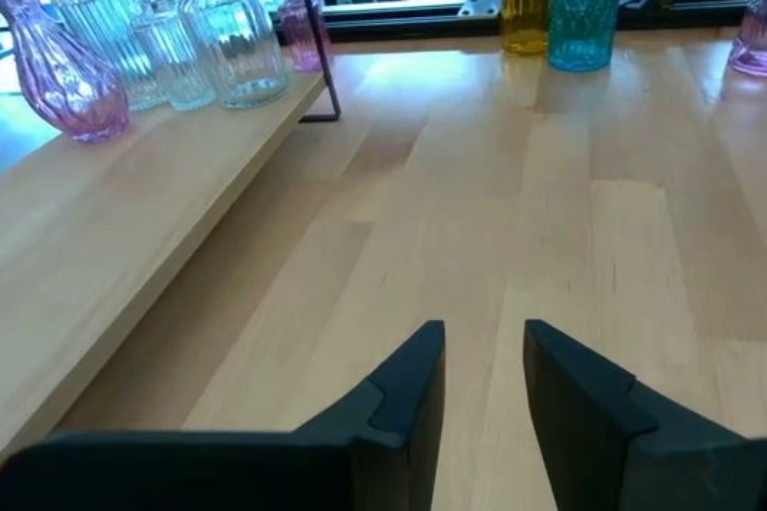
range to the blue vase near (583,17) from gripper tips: 41.9 cm
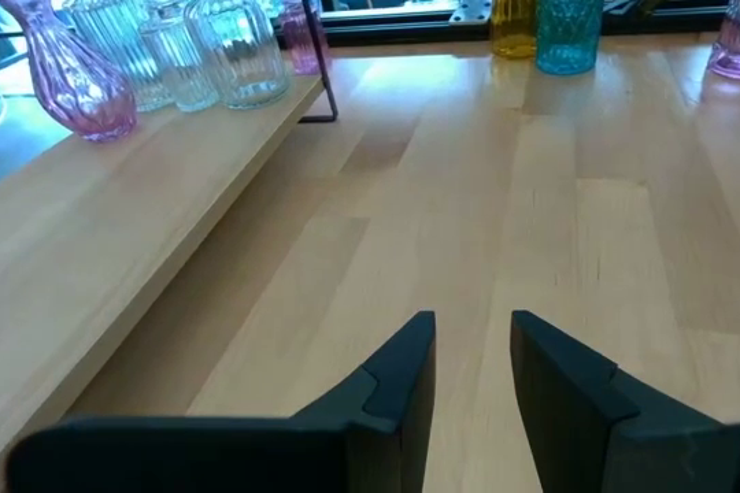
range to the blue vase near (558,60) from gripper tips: 41.9 cm
